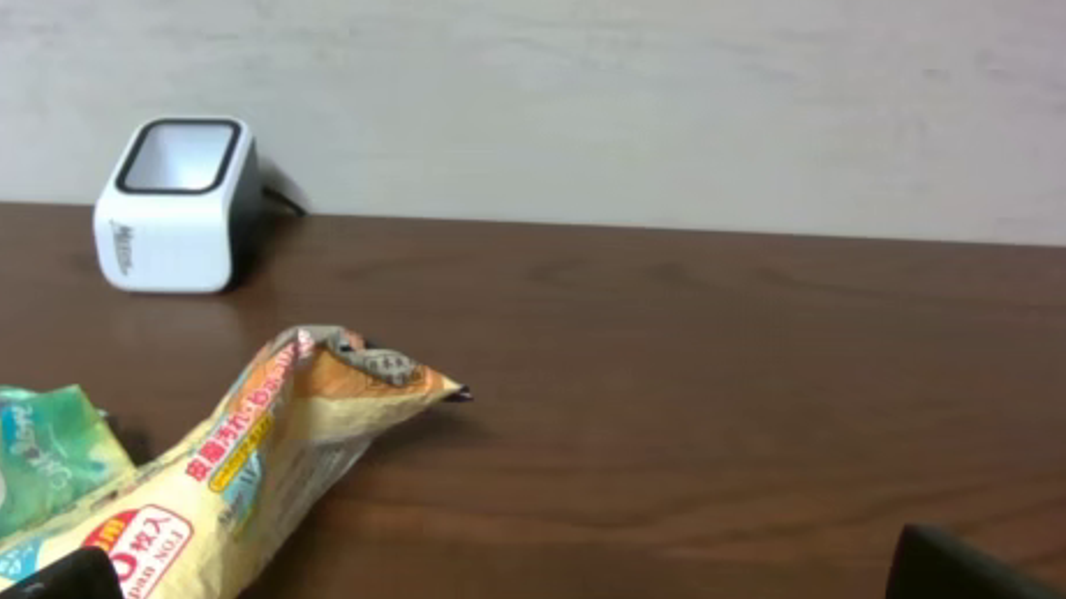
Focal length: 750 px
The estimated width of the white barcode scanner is 0.107 m.
